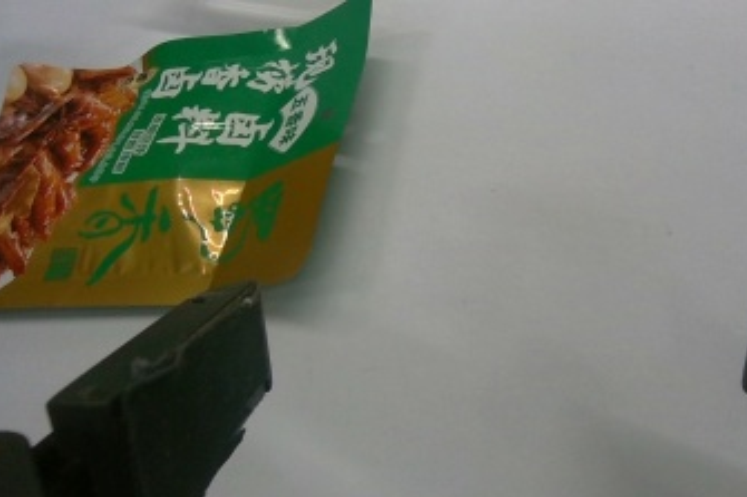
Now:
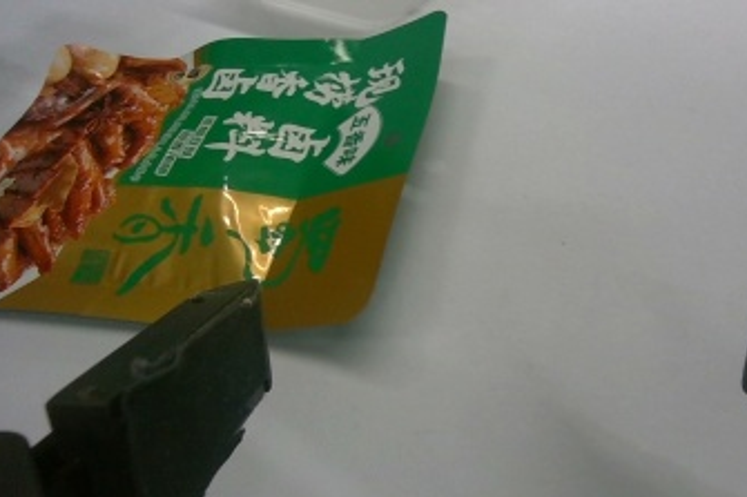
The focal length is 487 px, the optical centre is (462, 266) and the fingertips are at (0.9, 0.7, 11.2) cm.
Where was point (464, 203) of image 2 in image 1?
[402, 168]
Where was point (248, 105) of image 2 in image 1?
[195, 100]
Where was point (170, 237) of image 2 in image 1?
[131, 228]
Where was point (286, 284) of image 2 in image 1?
[238, 254]
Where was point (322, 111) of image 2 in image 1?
[264, 97]
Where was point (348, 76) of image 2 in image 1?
[288, 63]
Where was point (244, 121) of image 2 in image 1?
[191, 115]
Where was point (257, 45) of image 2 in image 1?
[199, 43]
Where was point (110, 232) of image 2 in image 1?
[75, 231]
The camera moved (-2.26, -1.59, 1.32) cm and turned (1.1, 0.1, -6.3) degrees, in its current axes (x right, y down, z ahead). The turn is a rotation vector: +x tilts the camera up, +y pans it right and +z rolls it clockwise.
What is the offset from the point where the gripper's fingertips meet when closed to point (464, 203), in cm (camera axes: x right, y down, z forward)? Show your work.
Match in image 1: (402, 168)
Lens distortion: small
With the camera's turn undone = (402, 168) rotated by (-1.1, -0.1, 6.3) degrees = (412, 172)
Parallax in x = 412 - 464 = -52 px
Pixels from centre = 412 - 462 = -50 px
Depth = (focal length · move right - pixels from centre · move ahead) / parallax = (487 · (-2.26) - (-50) · 1.32) / (-52) = (-1100.62 - (-66)) / (-52) = -1034.62 / (-52) = 19.9 cm
Right of the camera = (x - centre x) · depth / focal length = (464 - 462) · 19.9 / 487 = 0.1 cm
Down from the camera = (y - centre y) · depth / focal length = (203 - 266) · 19.9 / 487 = -2.6 cm
Offset = (right, down, depth) - fingertips = (0.1, -2.6, 19.9) - (0.9, 0.7, 11.2) = (-0.8, -3.3, 8.7) cm
Between the fingers? no
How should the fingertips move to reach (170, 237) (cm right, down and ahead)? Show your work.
Match in image 1: (131, 228)
Lens distortion: small
With the camera's turn undone = (131, 228) rotated by (-1.1, -0.1, 6.3) degrees = (136, 201)
Parallax in y = 201 - 237 = -36 px
Pixels from centre = 201 - 266 = -65 px
Depth = (focal length · move down - pixels from centre · move ahead) / parallax = (487 · (-1.59) - (-65) · 1.32) / (-36) = (-774.33 - (-85.8)) / (-36) = -688.53 / (-36) = 19.1 cm
Right of the camera ≈ -11.6 cm
Down from the camera ≈ -1.2 cm
Offset = (right, down, depth) - fingertips = (-11.6, -1.2, 19.1) - (0.9, 0.7, 11.2) = (-12.5, -1.9, 7.9) cm
Between the fingers? no
